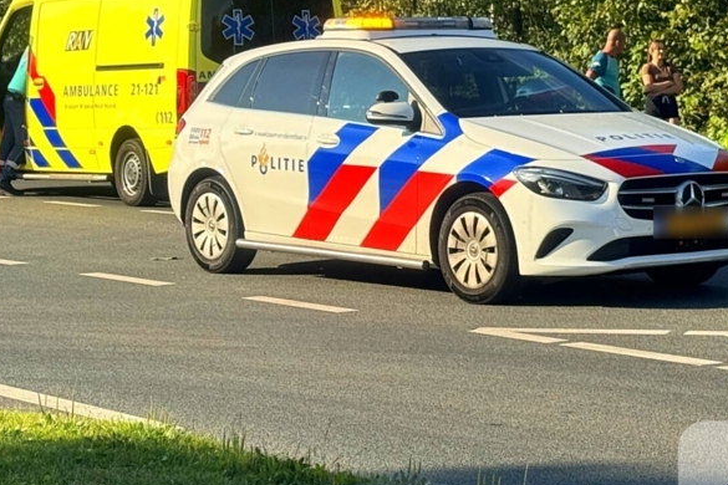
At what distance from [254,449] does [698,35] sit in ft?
53.0

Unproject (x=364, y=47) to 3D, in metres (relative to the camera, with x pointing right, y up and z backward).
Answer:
(0.00, 1.34, -12.04)

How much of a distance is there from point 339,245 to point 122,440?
540cm

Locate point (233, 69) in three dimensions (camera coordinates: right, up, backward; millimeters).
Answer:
(-973, 1293, -13032)

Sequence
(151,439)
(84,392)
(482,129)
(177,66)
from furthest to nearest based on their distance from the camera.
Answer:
(177,66)
(482,129)
(84,392)
(151,439)

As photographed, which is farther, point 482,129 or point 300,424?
point 482,129

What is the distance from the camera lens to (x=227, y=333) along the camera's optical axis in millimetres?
9947

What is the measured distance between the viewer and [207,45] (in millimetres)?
17925

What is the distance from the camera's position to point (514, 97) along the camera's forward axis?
11590 millimetres

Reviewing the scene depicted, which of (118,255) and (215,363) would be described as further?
(118,255)

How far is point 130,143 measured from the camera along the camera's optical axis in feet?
62.8

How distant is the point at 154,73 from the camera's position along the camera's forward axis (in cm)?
1839

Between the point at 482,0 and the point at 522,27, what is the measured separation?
788 millimetres

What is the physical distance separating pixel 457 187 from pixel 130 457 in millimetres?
5012

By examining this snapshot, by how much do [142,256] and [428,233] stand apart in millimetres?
3696

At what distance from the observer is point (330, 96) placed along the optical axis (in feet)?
39.5

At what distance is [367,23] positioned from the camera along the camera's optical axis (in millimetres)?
12539

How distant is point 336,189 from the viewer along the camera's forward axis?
1169 centimetres

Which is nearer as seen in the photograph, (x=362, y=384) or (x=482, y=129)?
(x=362, y=384)

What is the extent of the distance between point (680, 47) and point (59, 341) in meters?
13.9

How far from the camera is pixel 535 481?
249 inches

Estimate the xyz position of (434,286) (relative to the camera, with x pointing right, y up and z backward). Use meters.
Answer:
(0.48, -0.30, -11.93)

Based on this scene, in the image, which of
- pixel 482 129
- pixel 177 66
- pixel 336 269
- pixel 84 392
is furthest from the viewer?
pixel 177 66
